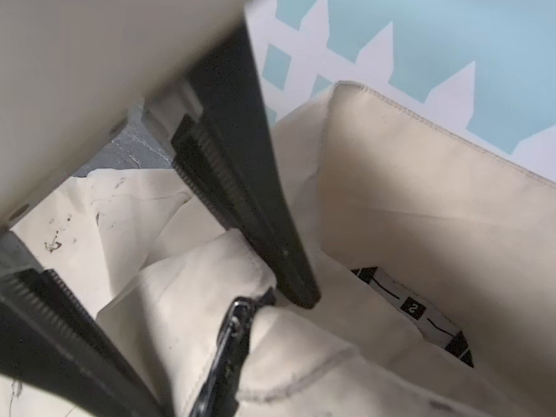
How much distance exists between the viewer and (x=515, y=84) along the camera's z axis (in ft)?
0.953

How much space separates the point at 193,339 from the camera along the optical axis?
0.112 metres

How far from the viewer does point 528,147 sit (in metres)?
0.295

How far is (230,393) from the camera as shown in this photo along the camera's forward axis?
0.099 metres

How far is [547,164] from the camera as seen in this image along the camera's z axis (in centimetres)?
29.0

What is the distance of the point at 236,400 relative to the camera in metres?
0.098

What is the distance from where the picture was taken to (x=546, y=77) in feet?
0.914
